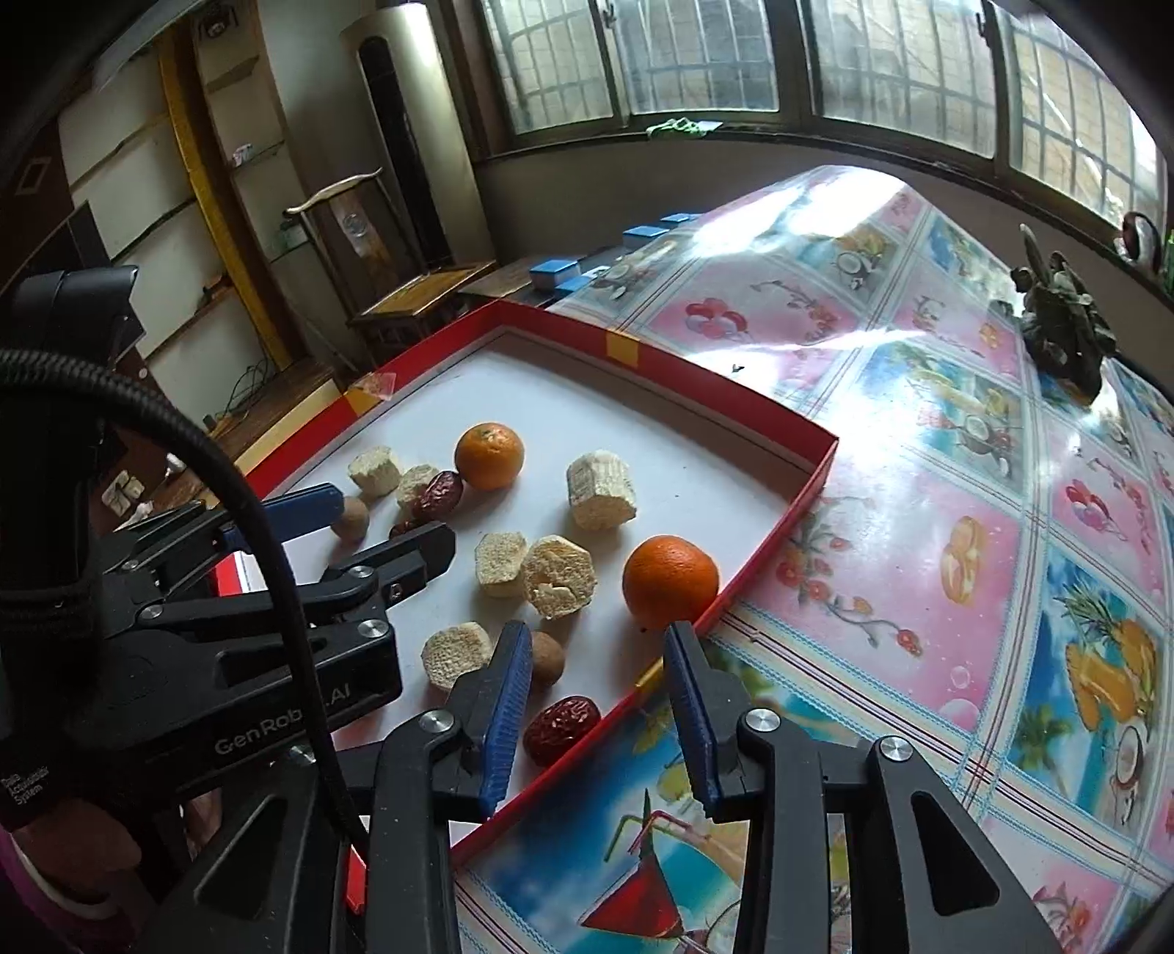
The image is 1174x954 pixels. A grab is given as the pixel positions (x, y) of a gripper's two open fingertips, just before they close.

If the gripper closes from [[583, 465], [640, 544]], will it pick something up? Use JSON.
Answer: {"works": true}

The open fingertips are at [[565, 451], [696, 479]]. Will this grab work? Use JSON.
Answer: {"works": false, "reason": "slips"}

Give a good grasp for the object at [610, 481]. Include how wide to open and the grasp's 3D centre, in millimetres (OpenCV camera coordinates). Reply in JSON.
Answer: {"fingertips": [[550, 512], [660, 496]], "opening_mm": 48, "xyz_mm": [6, -7, 196]}

